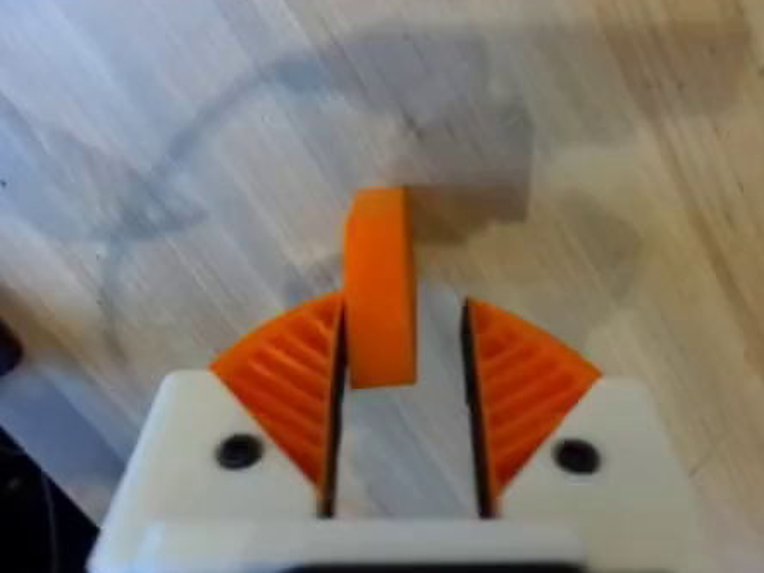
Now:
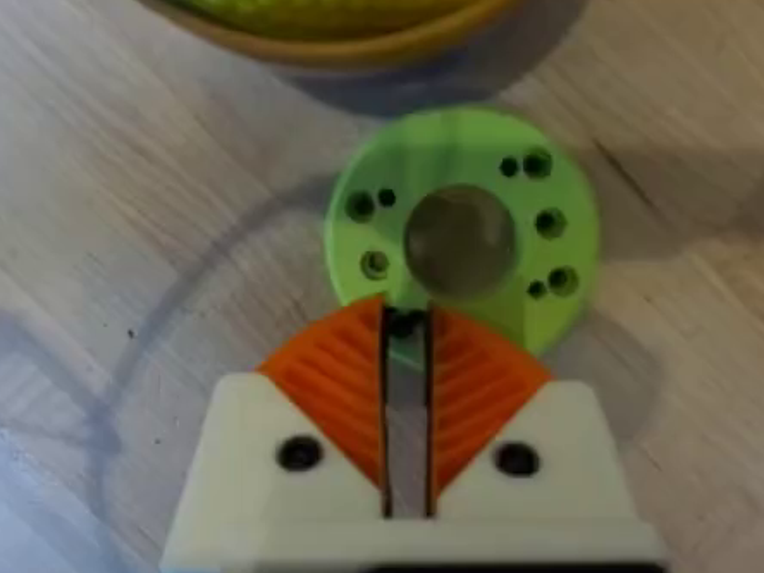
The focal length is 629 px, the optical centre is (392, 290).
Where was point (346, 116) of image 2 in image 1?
out of view
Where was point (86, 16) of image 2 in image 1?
out of view
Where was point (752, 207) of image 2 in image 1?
out of view
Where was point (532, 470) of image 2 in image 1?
on the gripper
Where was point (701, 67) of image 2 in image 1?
out of view
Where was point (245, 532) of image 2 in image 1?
on the gripper
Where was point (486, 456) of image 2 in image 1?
on the gripper
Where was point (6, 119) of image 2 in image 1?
out of view
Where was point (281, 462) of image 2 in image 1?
on the gripper
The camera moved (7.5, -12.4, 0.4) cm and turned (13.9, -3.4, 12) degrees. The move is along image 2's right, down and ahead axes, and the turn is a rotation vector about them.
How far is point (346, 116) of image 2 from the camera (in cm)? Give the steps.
In image 1: out of view, so can't triangulate
Depth by eye ≈ 21.4 cm
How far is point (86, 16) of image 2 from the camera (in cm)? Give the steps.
In image 1: out of view, so can't triangulate
Depth by eye ≈ 21.3 cm
